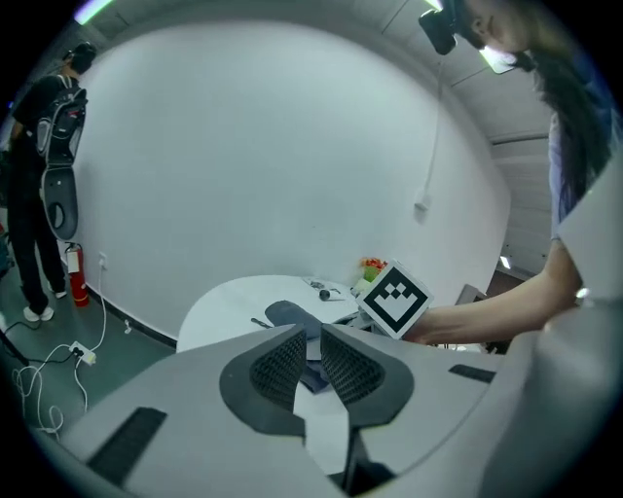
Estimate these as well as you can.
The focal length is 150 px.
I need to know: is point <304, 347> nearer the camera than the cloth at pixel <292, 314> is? Yes
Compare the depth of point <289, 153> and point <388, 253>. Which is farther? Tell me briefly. Out of point <289, 153> and point <388, 253>, the one further from the camera is point <388, 253>.
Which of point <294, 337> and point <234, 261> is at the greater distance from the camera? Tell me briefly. Depth comparison of point <294, 337> and point <234, 261>: the farther is point <234, 261>.
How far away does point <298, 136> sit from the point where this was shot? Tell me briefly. Relative to the camera, point <298, 136> sits at a depth of 20.7 inches.
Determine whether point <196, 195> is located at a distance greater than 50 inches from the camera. No
